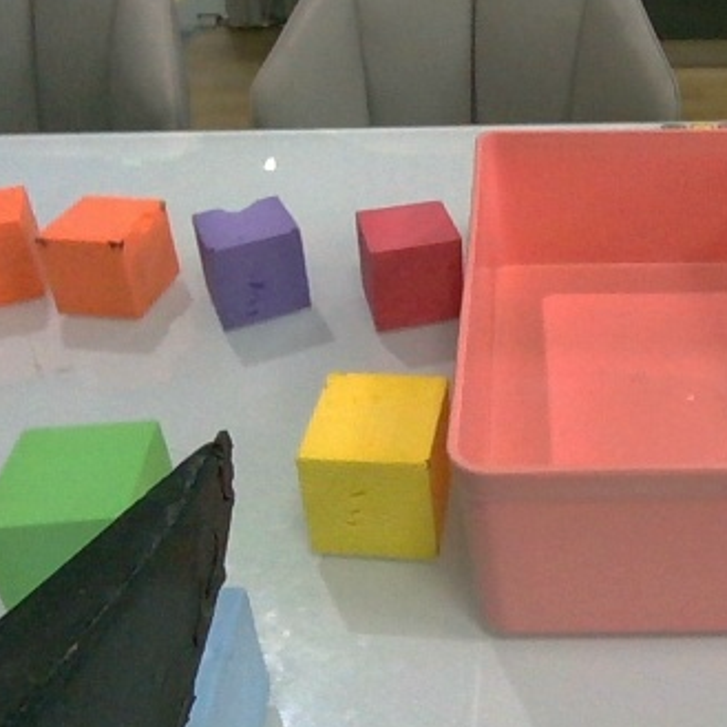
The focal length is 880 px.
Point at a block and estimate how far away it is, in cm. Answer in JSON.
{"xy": [372, 460], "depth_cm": 38.0}
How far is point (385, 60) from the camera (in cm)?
106.0
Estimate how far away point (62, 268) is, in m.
0.57
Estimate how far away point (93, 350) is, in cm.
56.2
